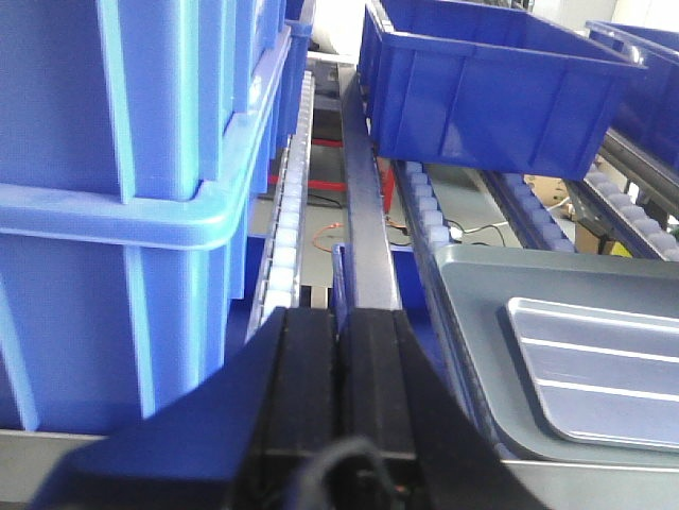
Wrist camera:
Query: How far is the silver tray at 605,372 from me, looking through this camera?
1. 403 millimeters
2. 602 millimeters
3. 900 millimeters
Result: 1
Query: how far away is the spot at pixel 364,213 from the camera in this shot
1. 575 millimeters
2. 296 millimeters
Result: 1
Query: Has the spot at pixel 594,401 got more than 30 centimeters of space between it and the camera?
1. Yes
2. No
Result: 1
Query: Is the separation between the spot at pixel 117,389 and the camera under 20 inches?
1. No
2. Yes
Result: 2
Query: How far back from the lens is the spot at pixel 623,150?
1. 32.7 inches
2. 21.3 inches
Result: 1
